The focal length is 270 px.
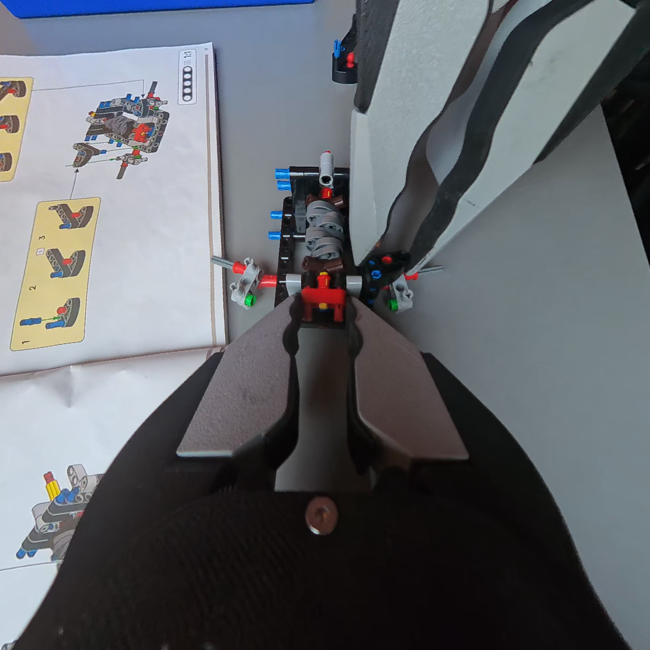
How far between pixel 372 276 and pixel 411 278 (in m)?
0.03

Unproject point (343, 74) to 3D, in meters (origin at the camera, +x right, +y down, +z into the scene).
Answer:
(0.015, -0.195, 0.212)

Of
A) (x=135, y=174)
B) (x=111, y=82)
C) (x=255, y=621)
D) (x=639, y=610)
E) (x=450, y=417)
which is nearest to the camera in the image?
(x=255, y=621)

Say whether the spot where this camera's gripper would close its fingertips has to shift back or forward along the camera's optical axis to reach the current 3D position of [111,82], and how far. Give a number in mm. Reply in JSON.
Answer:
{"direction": "forward", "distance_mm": 61}

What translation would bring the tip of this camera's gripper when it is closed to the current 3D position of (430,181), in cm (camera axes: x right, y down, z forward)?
(7.5, -8.6, 4.0)

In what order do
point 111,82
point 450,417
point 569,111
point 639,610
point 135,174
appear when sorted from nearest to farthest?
1. point 450,417
2. point 569,111
3. point 639,610
4. point 135,174
5. point 111,82

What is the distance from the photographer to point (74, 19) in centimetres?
24.1

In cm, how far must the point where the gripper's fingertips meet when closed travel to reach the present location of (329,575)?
12.2

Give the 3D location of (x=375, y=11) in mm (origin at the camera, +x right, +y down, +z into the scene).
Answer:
(14, -84, 73)

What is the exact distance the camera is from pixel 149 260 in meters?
0.17

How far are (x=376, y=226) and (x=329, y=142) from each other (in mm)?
128

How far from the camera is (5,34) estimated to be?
0.773 ft

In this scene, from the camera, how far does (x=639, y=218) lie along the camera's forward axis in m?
0.21

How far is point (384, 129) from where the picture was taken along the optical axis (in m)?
0.09

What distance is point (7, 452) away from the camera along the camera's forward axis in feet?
0.42

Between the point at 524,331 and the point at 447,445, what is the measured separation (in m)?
0.13

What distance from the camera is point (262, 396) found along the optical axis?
0.08 meters

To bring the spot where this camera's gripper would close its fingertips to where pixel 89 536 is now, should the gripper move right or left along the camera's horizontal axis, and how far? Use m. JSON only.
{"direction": "left", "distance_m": 0.043}

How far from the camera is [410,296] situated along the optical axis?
0.489 feet

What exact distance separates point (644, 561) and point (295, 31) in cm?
42.0

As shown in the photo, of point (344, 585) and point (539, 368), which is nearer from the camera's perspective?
point (344, 585)

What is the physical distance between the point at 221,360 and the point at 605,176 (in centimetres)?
28.1

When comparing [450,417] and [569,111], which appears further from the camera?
[569,111]

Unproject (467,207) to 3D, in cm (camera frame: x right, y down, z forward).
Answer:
(5.9, -4.9, 11.3)

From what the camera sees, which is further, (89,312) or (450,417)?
(89,312)

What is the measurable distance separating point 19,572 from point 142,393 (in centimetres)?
8.8

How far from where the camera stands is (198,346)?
15.4cm
